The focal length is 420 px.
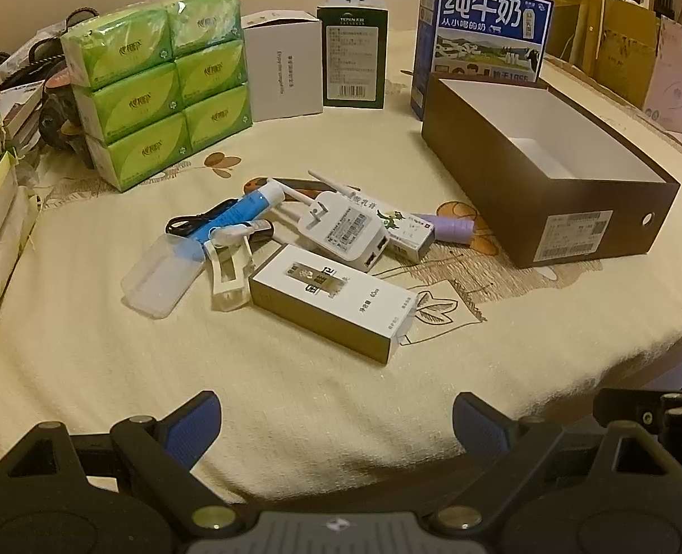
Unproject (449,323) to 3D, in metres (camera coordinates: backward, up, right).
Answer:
(-0.383, -0.043, 0.102)

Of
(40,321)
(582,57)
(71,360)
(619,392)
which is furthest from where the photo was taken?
(582,57)

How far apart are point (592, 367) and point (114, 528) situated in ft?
1.38

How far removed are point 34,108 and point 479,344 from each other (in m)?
0.86

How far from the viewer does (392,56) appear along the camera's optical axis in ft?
3.43

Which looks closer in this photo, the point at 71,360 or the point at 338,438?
the point at 338,438

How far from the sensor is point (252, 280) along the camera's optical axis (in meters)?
0.37

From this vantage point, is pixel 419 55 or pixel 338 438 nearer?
pixel 338 438

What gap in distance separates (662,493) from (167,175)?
2.118 ft

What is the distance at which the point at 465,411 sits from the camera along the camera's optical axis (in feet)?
0.42

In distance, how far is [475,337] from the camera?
374 mm

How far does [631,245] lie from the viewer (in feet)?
1.50

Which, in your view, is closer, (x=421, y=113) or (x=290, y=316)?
(x=290, y=316)

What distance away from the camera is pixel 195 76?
55.4cm

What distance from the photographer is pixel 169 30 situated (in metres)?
0.48

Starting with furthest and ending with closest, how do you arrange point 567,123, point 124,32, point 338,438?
point 567,123 > point 124,32 > point 338,438

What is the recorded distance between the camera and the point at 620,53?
3.371 ft

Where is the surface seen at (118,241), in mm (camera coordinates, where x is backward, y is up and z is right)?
(-469, 47, -276)

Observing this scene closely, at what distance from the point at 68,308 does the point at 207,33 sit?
0.43m

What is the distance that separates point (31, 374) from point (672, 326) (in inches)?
27.98

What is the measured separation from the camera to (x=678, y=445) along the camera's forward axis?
0.10m

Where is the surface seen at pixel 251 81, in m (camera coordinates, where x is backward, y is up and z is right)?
(-0.655, 0.338, -0.152)

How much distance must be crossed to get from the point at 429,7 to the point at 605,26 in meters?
0.98
